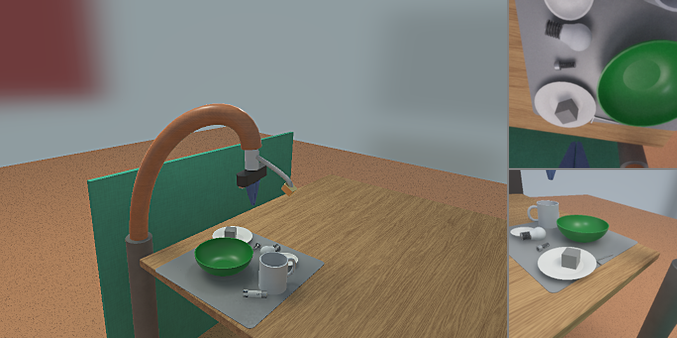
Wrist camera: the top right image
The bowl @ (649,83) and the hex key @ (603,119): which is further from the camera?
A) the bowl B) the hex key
B) the hex key

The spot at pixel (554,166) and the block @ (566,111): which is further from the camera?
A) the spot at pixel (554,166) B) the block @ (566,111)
A) the spot at pixel (554,166)

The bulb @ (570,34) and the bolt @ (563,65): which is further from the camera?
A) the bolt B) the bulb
A) the bolt

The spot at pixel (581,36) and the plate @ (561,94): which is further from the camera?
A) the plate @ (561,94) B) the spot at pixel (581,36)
A) the plate @ (561,94)

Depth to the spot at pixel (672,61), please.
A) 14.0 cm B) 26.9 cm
B) 26.9 cm

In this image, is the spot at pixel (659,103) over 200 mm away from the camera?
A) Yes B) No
A) Yes

